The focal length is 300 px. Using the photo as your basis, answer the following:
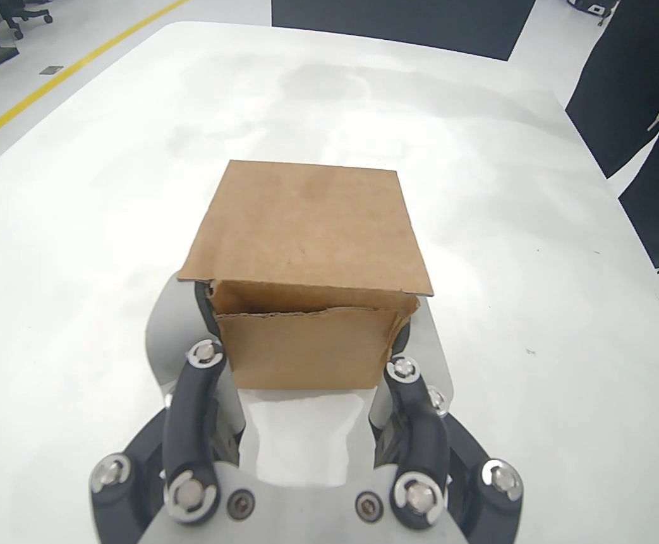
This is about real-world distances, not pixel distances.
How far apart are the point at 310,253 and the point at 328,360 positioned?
4.7 centimetres

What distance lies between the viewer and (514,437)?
157mm

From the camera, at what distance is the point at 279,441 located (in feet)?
0.474

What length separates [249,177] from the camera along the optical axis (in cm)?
14.0

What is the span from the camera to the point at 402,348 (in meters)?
0.099

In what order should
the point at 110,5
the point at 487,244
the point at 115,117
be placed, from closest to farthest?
1. the point at 487,244
2. the point at 115,117
3. the point at 110,5

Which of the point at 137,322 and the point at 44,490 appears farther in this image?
the point at 137,322

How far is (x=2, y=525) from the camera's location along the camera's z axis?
0.105 m

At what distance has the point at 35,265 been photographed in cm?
19.1

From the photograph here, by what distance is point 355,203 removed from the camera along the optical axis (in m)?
0.131

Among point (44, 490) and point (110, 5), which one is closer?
point (44, 490)

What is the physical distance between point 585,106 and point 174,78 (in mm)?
743

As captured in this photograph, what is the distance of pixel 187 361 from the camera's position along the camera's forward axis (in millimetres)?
80

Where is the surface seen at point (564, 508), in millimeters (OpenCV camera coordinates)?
(116, 115, 137)

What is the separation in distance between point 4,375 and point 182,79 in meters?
0.365

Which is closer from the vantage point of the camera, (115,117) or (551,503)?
(551,503)

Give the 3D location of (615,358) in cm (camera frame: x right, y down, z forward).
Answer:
(18.4, 5.5, 19.2)

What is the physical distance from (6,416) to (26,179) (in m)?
0.215

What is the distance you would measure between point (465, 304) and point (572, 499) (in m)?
0.116

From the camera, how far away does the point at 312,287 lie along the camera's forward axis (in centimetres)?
9.6

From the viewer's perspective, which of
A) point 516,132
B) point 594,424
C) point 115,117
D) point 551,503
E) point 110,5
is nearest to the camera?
point 551,503

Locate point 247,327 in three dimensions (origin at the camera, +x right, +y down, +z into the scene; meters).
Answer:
(-0.029, 0.020, 0.105)

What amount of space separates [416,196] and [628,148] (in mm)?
634
